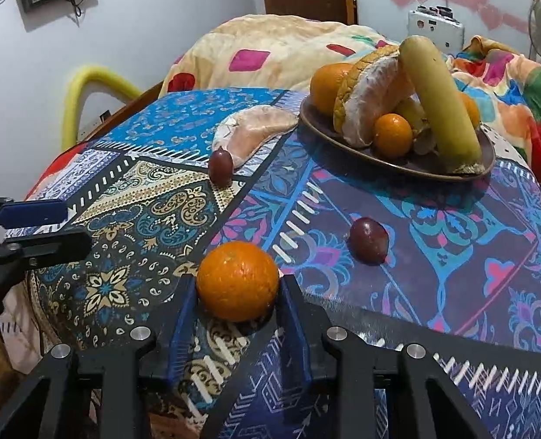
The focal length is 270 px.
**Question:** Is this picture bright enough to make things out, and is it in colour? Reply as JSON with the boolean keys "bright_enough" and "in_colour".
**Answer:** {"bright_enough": true, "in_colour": true}

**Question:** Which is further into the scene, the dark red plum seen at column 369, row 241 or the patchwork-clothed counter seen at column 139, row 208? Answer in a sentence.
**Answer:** Between the dark red plum seen at column 369, row 241 and the patchwork-clothed counter seen at column 139, row 208, the more distant from the lens is the patchwork-clothed counter.

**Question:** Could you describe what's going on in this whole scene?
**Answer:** A black gripper is reaching over a table covered with a colourful patterned cloth, with its fingers at a round orange fruit. Farther back is a dish piled with fruit-like items, and a few small dark red ones and a pale curved piece lie loose on the cloth. Behind the table are more patterned fabric and a light-coloured wall.

